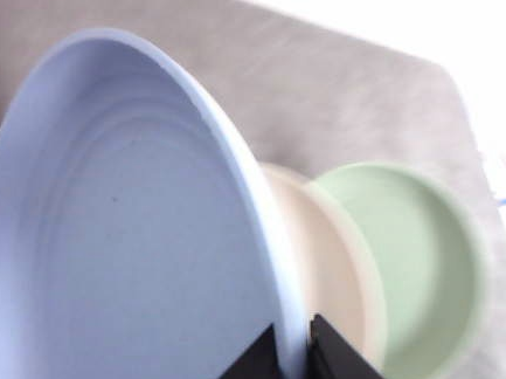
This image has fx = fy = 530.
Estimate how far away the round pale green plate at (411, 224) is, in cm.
41.9
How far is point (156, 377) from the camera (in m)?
0.18
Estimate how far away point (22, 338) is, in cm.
22.9
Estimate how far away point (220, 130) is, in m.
0.12
